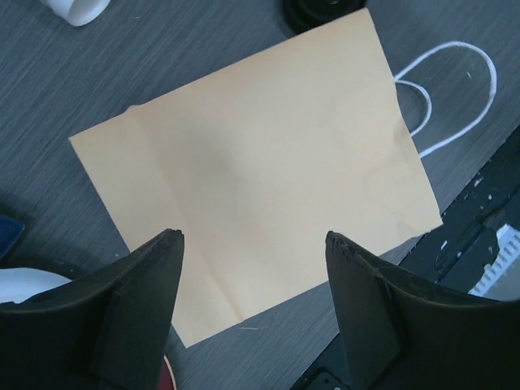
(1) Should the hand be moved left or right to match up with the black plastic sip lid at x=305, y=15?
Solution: Right.
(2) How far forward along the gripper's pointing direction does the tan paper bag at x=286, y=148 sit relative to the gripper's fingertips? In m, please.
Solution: Approx. 0.126 m.
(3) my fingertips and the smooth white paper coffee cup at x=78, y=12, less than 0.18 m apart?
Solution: Nope.
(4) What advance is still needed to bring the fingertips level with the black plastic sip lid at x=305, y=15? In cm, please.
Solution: Approx. 28.0 cm.
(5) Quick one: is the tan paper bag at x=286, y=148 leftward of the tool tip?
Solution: Nope.
